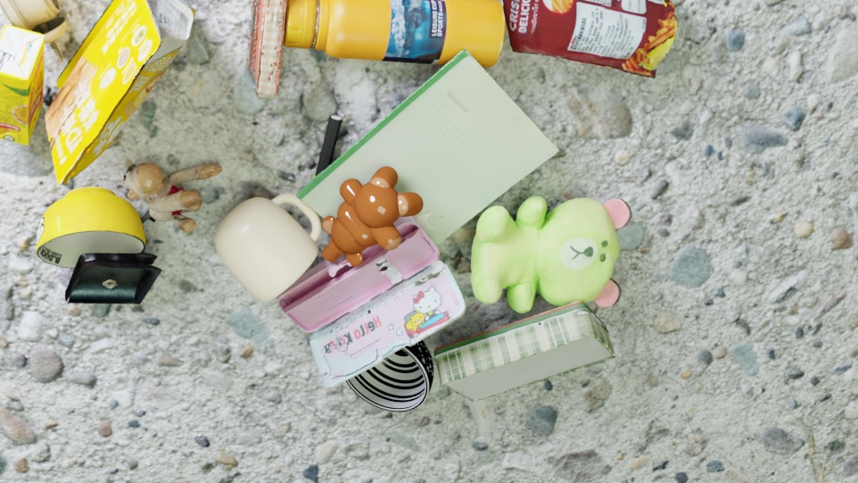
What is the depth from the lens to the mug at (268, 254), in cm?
94.9
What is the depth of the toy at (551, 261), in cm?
100.6
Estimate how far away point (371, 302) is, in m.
0.942
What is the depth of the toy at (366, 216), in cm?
92.4
